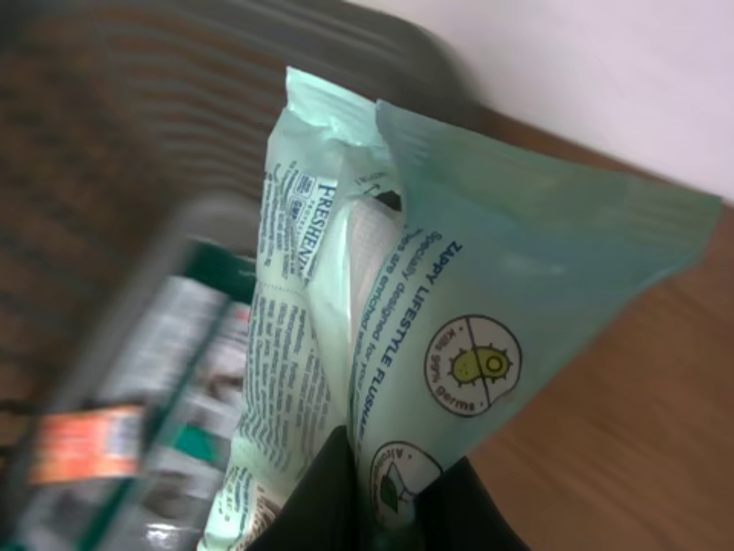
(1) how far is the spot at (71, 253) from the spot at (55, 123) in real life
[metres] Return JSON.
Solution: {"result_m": 0.103}
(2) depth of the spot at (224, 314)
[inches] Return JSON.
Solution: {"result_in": 18.0}
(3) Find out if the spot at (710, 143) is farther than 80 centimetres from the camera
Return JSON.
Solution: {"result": false}
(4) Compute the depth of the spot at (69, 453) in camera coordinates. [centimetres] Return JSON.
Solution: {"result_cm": 40.1}
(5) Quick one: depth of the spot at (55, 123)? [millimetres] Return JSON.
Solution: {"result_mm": 343}
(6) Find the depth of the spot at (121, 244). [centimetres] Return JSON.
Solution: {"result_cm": 44.3}
